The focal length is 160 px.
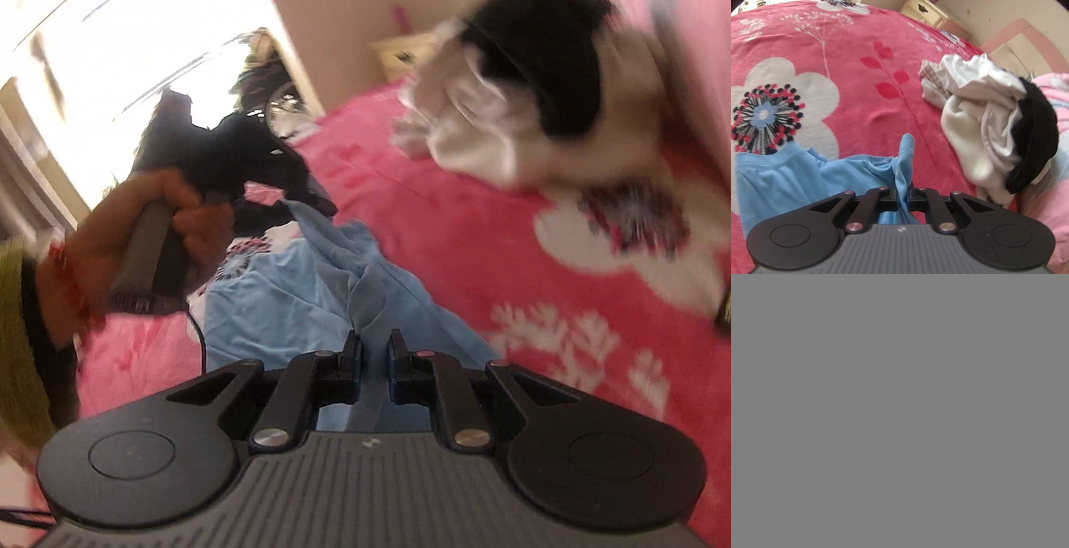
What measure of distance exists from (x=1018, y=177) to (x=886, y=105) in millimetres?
302

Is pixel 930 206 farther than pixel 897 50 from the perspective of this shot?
No

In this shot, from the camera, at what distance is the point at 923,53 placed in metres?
0.437

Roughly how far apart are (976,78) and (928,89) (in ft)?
0.357

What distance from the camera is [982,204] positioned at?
0.075 meters

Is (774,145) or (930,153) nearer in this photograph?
(774,145)

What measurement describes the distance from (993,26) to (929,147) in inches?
52.17

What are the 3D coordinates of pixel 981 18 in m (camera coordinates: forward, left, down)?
(0.910, -0.682, -1.083)

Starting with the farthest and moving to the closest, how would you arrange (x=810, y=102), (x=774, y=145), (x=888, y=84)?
(x=888, y=84) → (x=810, y=102) → (x=774, y=145)

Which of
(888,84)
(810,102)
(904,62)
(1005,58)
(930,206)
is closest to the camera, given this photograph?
(930,206)

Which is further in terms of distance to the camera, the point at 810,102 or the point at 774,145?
the point at 810,102

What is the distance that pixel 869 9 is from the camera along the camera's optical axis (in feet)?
1.361

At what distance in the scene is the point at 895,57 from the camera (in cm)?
35.3

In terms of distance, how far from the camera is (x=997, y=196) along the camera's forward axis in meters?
0.311

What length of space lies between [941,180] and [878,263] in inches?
9.40

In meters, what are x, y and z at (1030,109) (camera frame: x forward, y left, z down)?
(0.228, -0.250, -0.066)

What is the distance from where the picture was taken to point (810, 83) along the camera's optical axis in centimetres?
21.0

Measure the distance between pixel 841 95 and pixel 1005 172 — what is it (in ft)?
1.128

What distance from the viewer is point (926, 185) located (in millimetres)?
244

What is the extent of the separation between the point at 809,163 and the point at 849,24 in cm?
38.9

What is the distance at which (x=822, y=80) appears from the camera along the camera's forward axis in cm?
22.4

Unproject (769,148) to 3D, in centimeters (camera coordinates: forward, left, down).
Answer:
(14.5, 16.7, 0.7)

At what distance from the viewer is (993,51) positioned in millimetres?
891
